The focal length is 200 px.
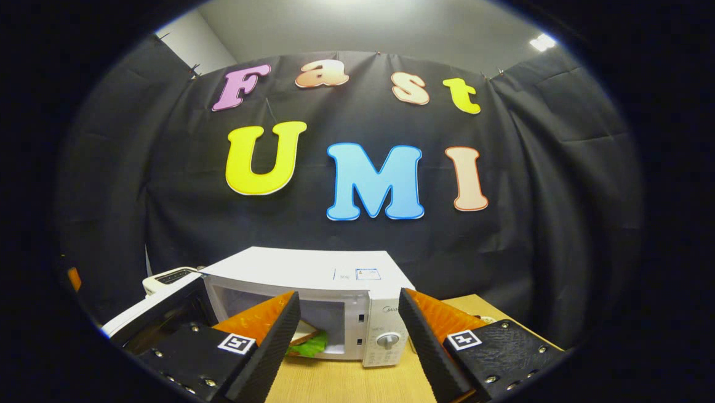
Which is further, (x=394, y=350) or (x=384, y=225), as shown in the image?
(x=384, y=225)

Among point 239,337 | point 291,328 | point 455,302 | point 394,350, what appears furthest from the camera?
point 455,302

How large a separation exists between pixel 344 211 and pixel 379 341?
1.534 feet

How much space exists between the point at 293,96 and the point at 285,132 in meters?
0.217

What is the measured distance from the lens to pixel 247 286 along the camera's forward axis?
26.4 centimetres

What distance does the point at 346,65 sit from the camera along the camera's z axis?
747 mm

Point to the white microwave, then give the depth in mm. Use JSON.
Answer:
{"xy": [315, 271], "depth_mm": 364}

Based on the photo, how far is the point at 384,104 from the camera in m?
0.726

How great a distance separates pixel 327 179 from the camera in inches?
25.91

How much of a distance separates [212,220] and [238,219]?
120mm

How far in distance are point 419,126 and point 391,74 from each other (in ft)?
1.191

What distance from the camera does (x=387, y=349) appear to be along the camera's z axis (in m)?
0.247

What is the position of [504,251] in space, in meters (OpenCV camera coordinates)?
(0.647, 0.232, 0.656)

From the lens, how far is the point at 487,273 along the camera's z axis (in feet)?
2.113

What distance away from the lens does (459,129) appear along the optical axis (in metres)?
0.748

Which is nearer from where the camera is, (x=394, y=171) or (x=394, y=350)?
(x=394, y=350)

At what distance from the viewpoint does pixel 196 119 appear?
612 mm

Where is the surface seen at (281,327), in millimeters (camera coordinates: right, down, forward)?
(-44, 84, 87)
